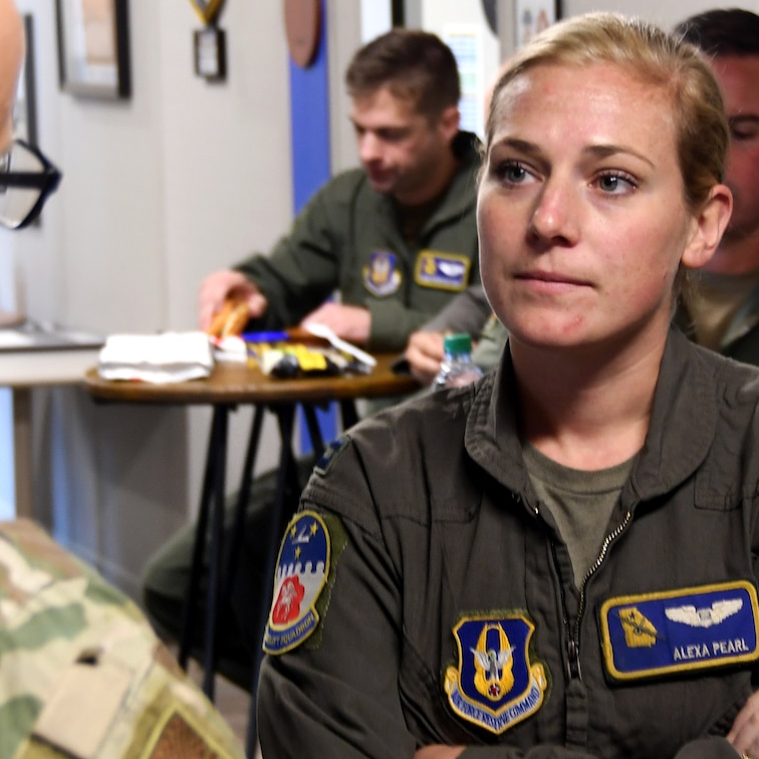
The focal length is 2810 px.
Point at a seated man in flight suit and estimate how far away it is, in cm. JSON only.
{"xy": [358, 257], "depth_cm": 387.6}
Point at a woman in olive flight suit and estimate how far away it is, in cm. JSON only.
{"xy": [605, 641], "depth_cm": 178.7}
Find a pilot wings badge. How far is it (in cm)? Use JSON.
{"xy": [682, 630], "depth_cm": 178.9}
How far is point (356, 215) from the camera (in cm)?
389.8
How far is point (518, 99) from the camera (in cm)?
189.7
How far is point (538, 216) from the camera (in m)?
1.861
